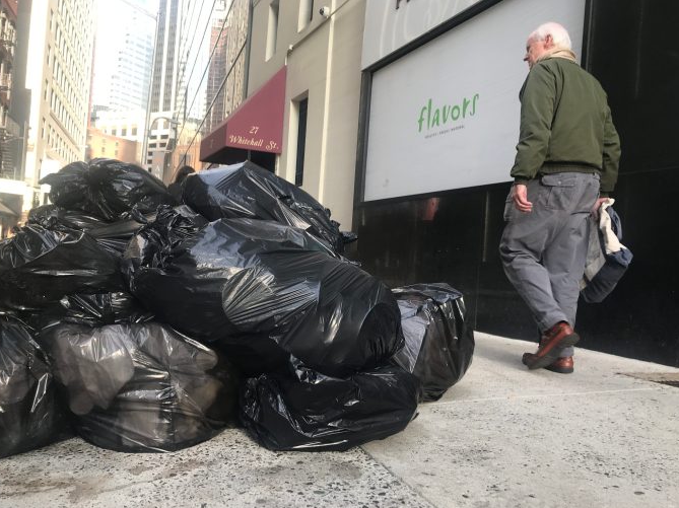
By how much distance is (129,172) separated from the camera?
257 centimetres

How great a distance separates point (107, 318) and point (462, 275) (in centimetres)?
356

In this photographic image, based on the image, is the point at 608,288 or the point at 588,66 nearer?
the point at 608,288

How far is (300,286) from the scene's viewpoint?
5.50 feet

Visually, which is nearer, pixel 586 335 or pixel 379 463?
pixel 379 463

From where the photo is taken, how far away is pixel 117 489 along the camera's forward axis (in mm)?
1417

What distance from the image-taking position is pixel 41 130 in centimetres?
5113

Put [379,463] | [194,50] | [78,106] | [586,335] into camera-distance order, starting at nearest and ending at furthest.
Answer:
[379,463]
[586,335]
[194,50]
[78,106]

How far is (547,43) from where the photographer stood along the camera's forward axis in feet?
9.39

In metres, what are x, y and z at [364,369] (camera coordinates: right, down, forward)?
(0.09, 0.39, 1.76)

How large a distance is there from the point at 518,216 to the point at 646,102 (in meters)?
1.33

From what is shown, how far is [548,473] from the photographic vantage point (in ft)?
5.23

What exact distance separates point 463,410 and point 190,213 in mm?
1412

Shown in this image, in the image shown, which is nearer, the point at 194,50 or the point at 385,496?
the point at 385,496

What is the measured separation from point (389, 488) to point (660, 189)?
2.70m

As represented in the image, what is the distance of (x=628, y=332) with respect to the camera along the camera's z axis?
129 inches

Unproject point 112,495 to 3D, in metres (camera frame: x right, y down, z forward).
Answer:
(-0.60, 0.64, 1.38)

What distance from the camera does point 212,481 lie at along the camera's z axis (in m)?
1.47

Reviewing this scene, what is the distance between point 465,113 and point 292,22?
6.14 m

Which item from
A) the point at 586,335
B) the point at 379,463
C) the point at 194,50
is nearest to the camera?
the point at 379,463

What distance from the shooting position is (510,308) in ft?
13.8

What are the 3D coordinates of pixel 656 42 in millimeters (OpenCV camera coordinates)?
(2000, -1339, 3238)

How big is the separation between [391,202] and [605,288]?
3521 millimetres
